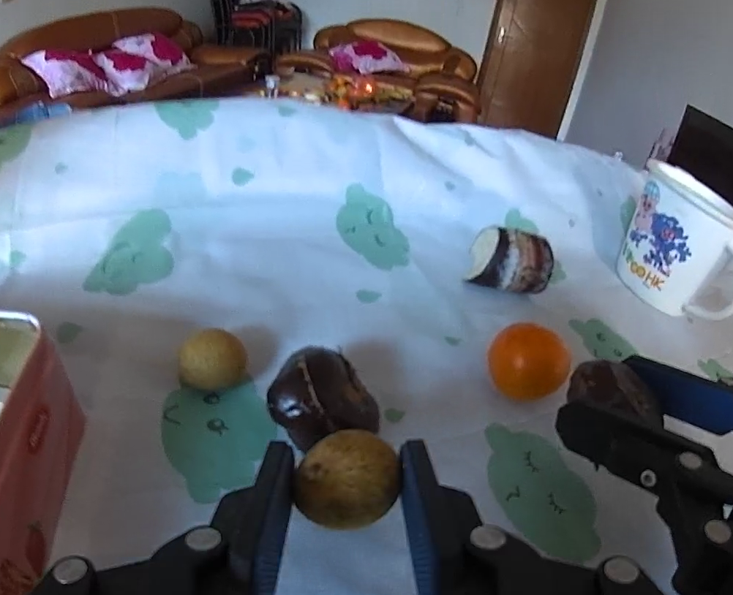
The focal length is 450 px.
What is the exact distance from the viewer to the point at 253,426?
157mm

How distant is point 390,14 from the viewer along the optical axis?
11.297 feet

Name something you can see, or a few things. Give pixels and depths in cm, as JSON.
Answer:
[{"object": "open pink tin", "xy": [14, 464], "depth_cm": 8.8}, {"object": "round yellow-brown fruit", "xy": [349, 464], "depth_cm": 10.2}, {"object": "cake-like roll", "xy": [509, 259], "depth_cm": 24.2}, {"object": "small yellow fruit", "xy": [211, 357], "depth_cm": 15.9}]

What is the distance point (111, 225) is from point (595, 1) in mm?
4487

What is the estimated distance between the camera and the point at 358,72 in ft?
9.72

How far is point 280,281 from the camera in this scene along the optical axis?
9.04 inches

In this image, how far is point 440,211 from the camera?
0.995 ft

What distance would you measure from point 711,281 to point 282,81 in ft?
6.89

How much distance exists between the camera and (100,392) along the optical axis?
154 mm

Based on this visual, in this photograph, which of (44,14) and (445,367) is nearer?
(445,367)

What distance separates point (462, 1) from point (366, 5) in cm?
85.0

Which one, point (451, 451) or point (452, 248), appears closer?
point (451, 451)

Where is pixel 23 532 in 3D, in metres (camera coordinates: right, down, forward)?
(-0.099, 0.065, 0.086)

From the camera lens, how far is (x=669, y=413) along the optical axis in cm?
13.8

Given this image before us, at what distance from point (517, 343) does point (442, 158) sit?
0.597 ft

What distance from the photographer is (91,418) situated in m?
0.14

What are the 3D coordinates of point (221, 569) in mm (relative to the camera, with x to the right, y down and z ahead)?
(-26, 49, 67)

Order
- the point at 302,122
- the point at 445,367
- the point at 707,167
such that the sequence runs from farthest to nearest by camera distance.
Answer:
the point at 707,167 > the point at 302,122 > the point at 445,367
